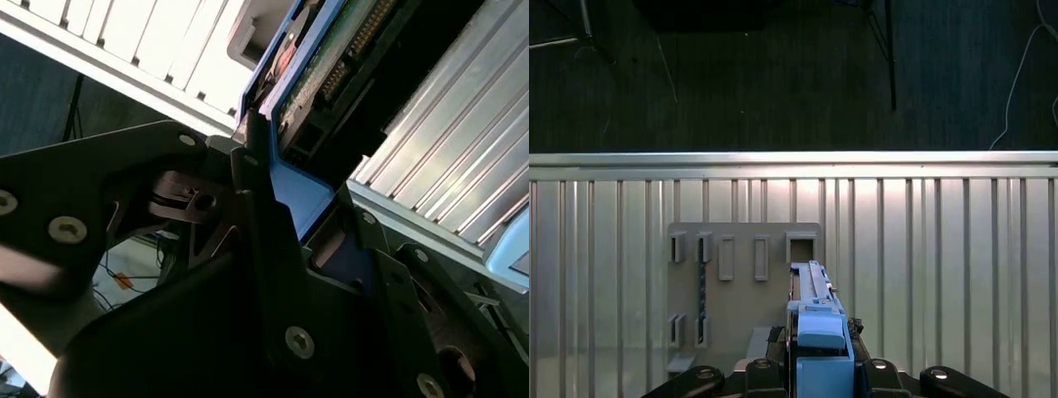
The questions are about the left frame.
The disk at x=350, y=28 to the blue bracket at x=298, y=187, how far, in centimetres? ~5.4 centimetres.
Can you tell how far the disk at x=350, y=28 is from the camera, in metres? ~0.119 metres.
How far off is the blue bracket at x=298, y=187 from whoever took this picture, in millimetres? ~133 millimetres.
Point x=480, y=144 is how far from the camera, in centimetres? ~47.1 centimetres.
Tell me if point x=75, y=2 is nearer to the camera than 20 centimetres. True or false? False.
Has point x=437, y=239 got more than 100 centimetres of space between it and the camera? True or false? False.
